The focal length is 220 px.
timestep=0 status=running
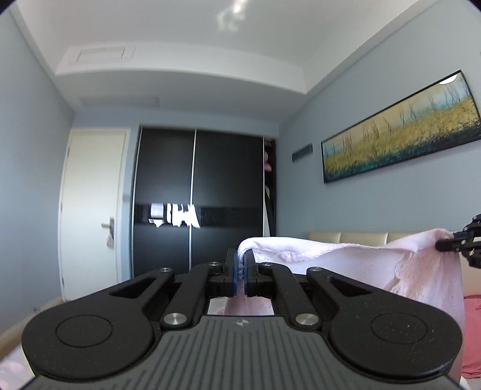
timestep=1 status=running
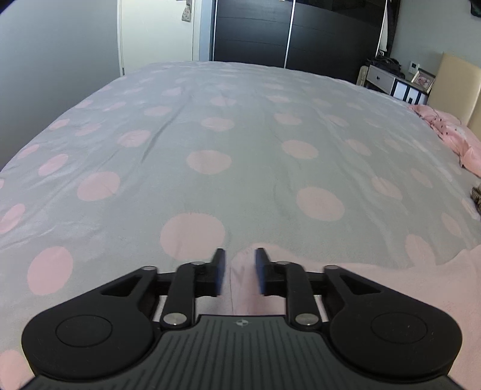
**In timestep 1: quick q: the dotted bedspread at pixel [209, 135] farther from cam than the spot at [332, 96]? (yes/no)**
No

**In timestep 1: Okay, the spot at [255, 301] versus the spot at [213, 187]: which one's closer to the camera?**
I'd say the spot at [255, 301].

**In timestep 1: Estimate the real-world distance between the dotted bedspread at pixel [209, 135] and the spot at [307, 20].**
My estimate is 186 centimeters.

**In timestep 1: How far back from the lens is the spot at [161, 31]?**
Estimated at 150 centimeters.

